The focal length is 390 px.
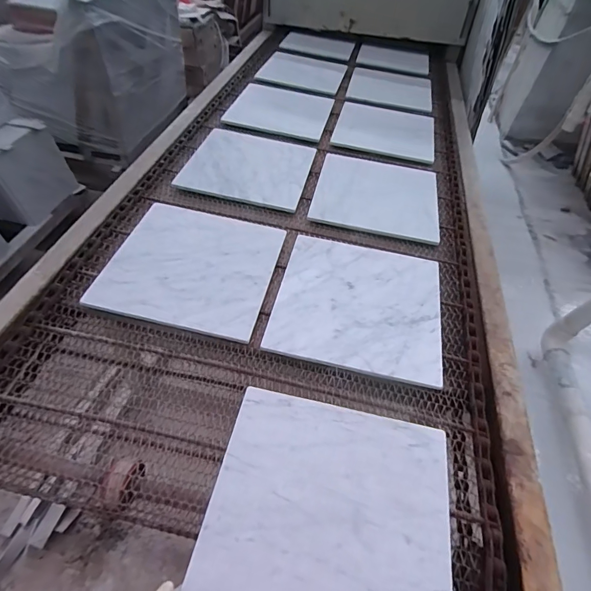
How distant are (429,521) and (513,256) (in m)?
1.916

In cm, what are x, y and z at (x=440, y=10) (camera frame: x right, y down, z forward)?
(59.7, -117.1, 161.9)

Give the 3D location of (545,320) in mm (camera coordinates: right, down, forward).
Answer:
(1158, 117, 1821)

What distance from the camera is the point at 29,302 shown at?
672 millimetres

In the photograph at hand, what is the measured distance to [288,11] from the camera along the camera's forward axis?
1.596 metres

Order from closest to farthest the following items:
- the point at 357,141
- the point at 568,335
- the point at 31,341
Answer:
the point at 31,341 < the point at 357,141 < the point at 568,335

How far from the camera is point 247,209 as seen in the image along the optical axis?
0.899 metres

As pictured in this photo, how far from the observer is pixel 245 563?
453mm

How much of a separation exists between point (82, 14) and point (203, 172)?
101.7 cm

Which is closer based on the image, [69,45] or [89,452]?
[89,452]

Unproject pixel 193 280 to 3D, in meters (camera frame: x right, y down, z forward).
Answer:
(-0.191, -0.028, 0.738)

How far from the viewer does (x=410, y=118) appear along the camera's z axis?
1244mm

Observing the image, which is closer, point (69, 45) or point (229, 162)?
point (229, 162)

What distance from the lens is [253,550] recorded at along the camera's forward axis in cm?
46.3

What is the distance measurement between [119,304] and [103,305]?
0.026 metres

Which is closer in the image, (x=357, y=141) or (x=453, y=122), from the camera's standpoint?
(x=357, y=141)

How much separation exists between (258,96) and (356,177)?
0.531 meters

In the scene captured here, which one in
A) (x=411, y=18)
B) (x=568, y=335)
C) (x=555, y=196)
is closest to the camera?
(x=568, y=335)

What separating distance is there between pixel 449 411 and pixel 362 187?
587mm

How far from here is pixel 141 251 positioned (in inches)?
30.19

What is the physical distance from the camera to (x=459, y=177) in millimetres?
1062

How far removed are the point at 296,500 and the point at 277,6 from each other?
71.70 inches

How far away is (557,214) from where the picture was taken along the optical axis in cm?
221.2
